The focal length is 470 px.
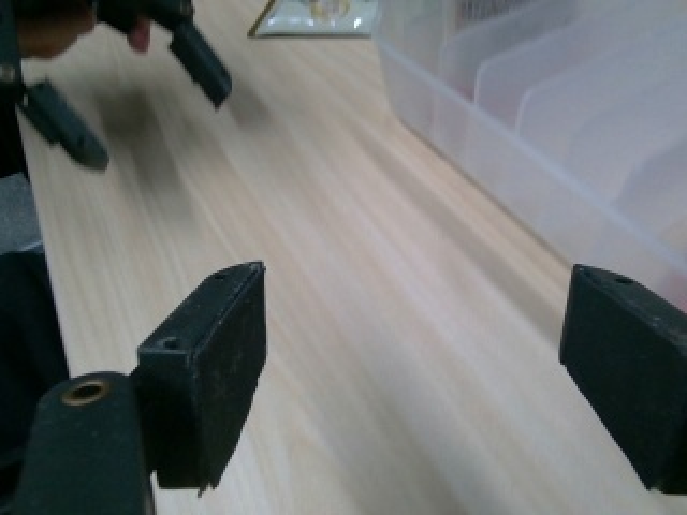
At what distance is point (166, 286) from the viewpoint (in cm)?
22.4

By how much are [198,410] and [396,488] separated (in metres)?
0.110

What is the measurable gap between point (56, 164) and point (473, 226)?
0.830 ft

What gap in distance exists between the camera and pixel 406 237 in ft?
0.718

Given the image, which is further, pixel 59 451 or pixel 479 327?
pixel 479 327

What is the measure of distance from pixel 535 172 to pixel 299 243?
111 millimetres

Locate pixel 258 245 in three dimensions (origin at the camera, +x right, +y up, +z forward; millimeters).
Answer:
(-41, 6, 230)

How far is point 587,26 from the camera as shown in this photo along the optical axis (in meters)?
0.198

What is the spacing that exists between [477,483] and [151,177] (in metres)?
0.232

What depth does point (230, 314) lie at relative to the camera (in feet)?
0.260

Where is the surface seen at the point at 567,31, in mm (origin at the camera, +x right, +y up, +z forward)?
(97, 98, 195)

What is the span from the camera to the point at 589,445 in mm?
153

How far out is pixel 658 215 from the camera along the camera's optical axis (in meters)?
0.171

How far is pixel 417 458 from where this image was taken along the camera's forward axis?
0.159m

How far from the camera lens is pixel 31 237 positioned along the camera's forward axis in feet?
3.941

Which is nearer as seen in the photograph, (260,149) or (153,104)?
(260,149)

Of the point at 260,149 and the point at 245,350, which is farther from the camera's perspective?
the point at 260,149

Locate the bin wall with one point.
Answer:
(610, 162)
